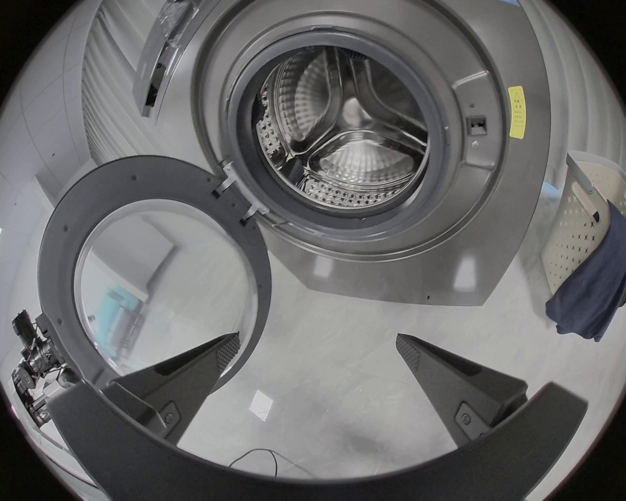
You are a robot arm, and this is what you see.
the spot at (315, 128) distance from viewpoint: 0.434 m
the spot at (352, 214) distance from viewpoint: 0.343 m
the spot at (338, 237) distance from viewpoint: 0.330 m
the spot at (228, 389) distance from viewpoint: 0.545 m
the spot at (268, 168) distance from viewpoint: 0.330 m
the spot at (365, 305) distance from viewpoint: 0.540 m
